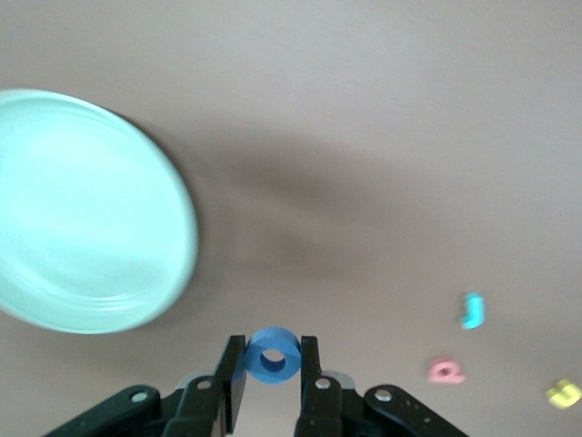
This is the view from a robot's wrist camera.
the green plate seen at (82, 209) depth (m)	0.289
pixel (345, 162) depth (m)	0.280
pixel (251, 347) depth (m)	0.151
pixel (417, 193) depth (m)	0.288
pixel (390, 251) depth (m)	0.306
